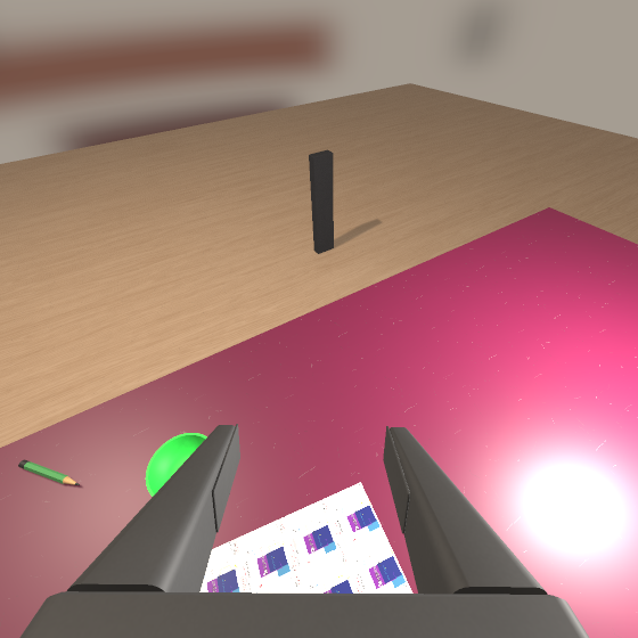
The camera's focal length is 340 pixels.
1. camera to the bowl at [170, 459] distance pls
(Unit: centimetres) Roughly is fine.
About 42 cm from the camera.
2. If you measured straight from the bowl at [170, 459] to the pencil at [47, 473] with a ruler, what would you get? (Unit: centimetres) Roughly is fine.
It comes to 15 cm.
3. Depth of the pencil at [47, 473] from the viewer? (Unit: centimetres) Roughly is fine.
I'd estimate 41 cm.
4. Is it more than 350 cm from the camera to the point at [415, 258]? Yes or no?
no
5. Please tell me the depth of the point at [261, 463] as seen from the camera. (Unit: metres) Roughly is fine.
0.42 m.
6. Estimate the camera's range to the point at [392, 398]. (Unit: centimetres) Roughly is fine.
About 48 cm from the camera.
